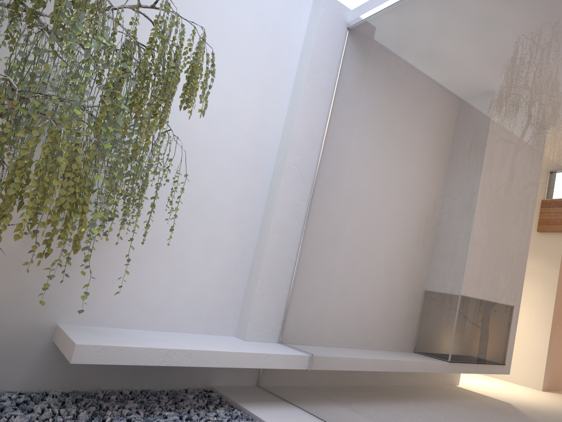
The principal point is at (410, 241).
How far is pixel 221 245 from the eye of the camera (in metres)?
3.59

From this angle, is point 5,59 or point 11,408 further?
point 5,59

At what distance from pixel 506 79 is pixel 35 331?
3187mm

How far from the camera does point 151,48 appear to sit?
2162 millimetres

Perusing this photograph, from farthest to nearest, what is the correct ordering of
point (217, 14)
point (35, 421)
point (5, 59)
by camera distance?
point (217, 14) → point (5, 59) → point (35, 421)

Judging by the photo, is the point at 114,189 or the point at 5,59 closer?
the point at 114,189

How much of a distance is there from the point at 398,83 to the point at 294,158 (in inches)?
41.5

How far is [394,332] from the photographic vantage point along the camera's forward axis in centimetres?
284

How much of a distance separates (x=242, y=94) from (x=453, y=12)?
1.74 m

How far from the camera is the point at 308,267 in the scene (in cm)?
369

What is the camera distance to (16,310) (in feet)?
9.04

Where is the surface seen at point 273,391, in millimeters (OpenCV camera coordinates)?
(-1063, 1178, 3647)

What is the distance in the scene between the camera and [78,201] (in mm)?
1842

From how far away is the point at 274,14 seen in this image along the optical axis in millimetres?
3825

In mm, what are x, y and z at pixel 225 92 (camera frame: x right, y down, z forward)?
(-1457, -1159, 3566)

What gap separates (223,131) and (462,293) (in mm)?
2332

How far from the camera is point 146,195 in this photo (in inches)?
127

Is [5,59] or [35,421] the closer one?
[35,421]

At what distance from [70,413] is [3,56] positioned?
2095 millimetres

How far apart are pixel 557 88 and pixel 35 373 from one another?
3.46 metres

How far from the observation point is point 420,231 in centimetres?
287

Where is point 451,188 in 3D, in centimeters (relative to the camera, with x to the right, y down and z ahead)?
(24, -32, 277)

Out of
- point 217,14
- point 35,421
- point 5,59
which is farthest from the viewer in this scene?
point 217,14
